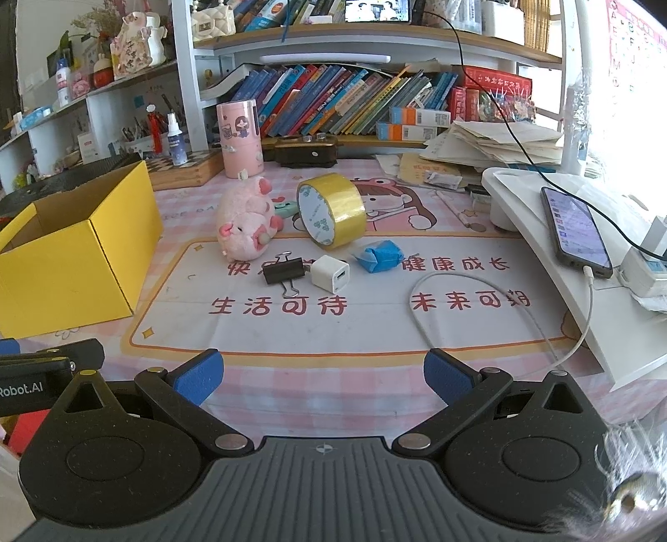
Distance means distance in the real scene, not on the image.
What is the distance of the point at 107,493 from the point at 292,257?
0.33 meters

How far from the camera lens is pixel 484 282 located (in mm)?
308

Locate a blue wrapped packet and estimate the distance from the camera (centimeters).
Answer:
[382,256], 32.1 centimeters

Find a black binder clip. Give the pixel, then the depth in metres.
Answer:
[286, 271], 0.320 metres

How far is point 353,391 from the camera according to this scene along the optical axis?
0.22 meters

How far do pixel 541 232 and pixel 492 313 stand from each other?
0.386 ft

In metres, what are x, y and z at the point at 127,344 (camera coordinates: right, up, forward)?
(-0.191, -0.066, 0.258)

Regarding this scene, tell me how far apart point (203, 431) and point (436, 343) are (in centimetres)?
22.8

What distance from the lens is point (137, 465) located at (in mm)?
43

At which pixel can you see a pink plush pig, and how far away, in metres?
(246, 223), 0.334 metres

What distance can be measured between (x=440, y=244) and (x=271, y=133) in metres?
0.57

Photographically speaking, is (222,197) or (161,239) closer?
(222,197)

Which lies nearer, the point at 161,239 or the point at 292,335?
the point at 292,335

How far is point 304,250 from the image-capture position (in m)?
0.37

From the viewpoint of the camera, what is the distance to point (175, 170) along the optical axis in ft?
1.90

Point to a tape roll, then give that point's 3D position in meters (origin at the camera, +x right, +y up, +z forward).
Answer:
(332, 210), at (0.010, 0.069, 0.320)

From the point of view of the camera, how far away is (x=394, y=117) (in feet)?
2.11

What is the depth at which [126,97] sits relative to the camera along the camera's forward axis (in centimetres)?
81.6

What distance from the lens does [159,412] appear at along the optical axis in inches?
2.60

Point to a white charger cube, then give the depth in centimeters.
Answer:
(329, 273), 29.6 centimeters

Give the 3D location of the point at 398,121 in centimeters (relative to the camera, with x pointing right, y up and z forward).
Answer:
(17.6, 36.4, 64.7)

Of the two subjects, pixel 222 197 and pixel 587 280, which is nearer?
pixel 587 280
